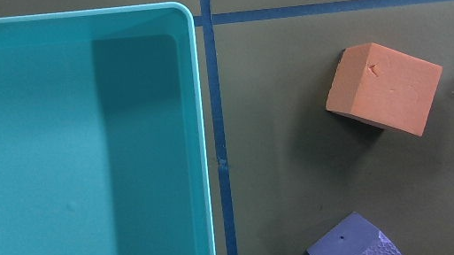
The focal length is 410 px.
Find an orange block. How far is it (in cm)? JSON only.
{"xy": [384, 87], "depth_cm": 33.5}
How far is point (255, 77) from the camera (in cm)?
39.0
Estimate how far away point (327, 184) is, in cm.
39.3
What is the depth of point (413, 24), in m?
0.40
